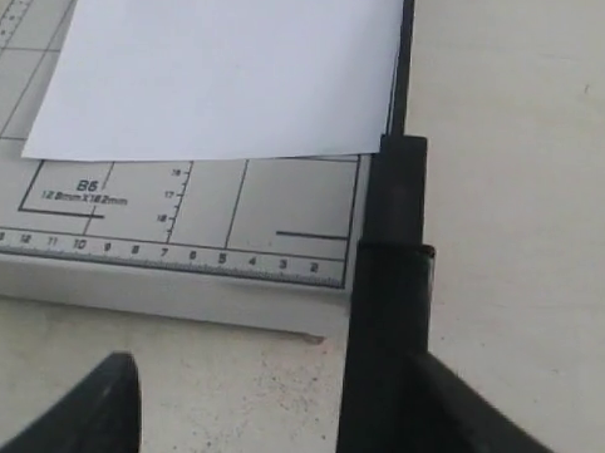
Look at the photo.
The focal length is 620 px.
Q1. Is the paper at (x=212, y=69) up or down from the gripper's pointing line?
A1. Up.

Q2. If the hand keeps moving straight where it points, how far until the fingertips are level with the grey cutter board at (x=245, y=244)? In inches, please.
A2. Roughly 3 in.

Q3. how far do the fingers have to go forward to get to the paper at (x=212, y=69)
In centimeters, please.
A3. Roughly 15 cm.

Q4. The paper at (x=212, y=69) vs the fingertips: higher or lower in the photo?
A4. Higher.

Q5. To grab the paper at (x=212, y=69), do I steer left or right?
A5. Left.

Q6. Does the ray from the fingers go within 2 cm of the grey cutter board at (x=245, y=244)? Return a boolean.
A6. True

